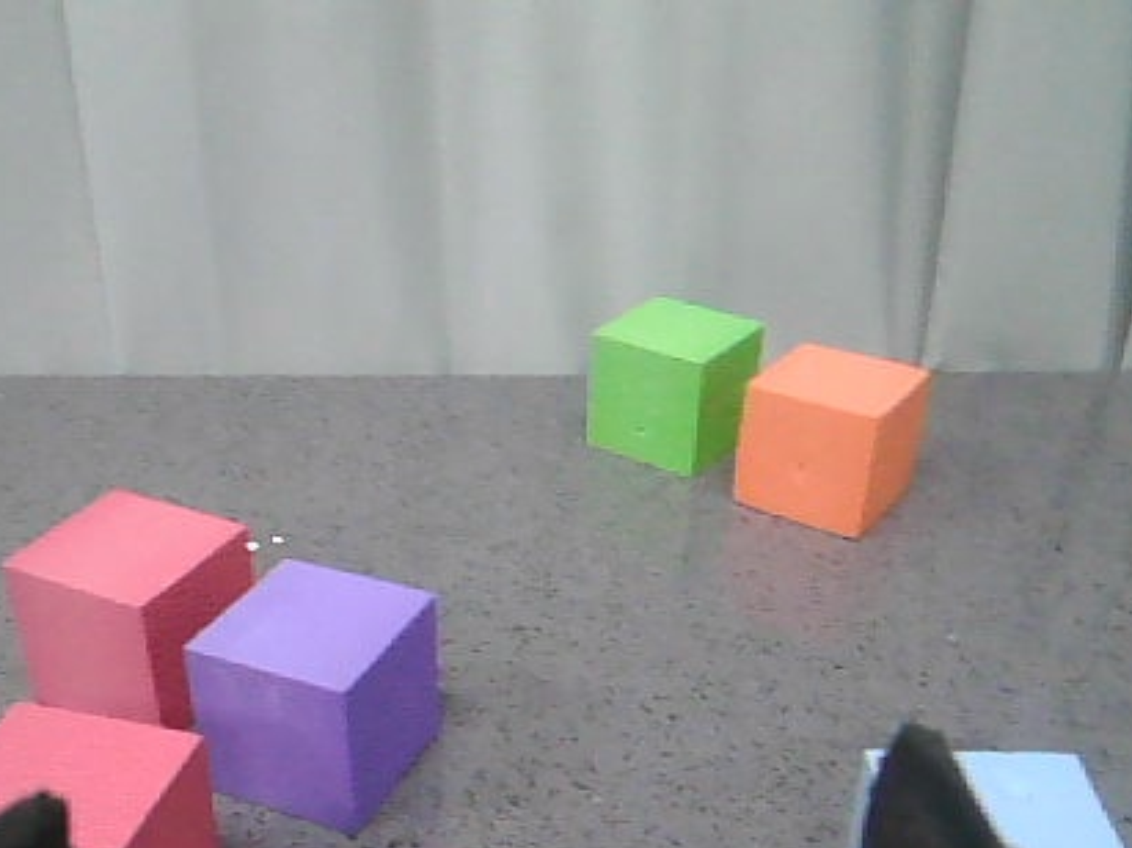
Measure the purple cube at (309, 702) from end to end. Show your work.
Real span: about 8.2 cm
Endpoints: (281, 810), (344, 573)
Apparent span = sqrt((344 - 281)^2 + (810 - 573)^2) = 245 px
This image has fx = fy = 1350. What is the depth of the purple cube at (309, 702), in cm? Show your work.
Depth = focal length * real span / apparent span = 1350 * 8.2 / 245 = 45.2 cm
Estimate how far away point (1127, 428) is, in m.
0.69
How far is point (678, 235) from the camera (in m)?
0.72
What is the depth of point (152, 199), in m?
0.70
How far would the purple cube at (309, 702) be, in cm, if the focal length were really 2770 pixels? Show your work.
Depth = focal length * real span / apparent span = 2770 * 8.2 / 245 = 92.7 cm
